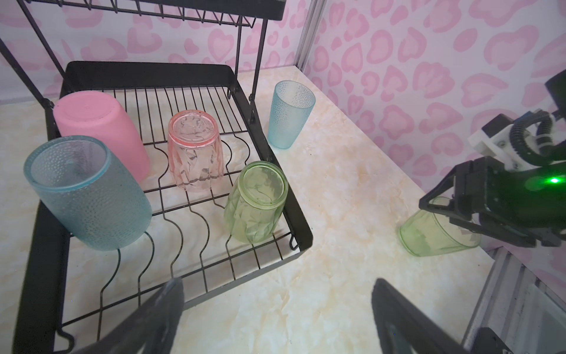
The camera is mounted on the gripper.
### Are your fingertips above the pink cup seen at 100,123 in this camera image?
no

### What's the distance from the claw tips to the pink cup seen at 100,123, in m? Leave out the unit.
0.249

